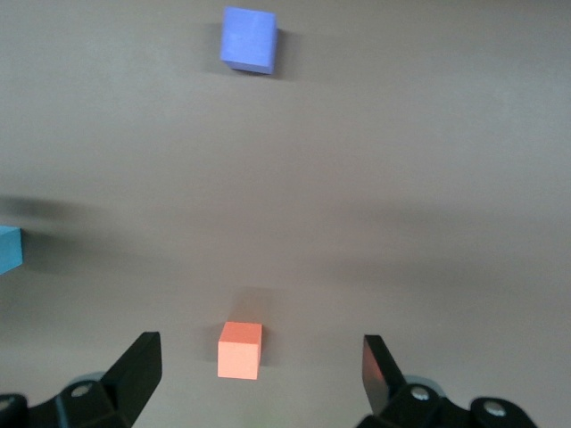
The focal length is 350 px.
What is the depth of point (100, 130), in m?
0.50
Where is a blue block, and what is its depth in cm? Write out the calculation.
Pixel: (248, 30)
Edge pixels: (222, 37), (276, 43)
Size in the image = sqrt((276 - 222)^2 + (43 - 37)^2) = 54 px
Physical size: about 6.5 cm
Distance from the camera = focal length * physical size / size in the image = 350 * 6.5 / 54 = 42.1 cm
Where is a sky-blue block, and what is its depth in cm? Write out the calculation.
Pixel: (11, 235)
Edge pixels: (11, 226), (11, 268)
Size in the image = 268 - 226 = 42 px
Physical size: about 6.6 cm
Distance from the camera = focal length * physical size / size in the image = 350 * 6.6 / 42 = 55.0 cm
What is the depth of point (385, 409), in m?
0.10
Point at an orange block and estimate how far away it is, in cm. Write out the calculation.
Pixel: (241, 338)
Edge pixels: (237, 378), (241, 323)
Size in the image = sqrt((241 - 237)^2 + (378 - 323)^2) = 55 px
Physical size: about 8.2 cm
Distance from the camera = focal length * physical size / size in the image = 350 * 8.2 / 55 = 52.2 cm
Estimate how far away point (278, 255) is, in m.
0.54
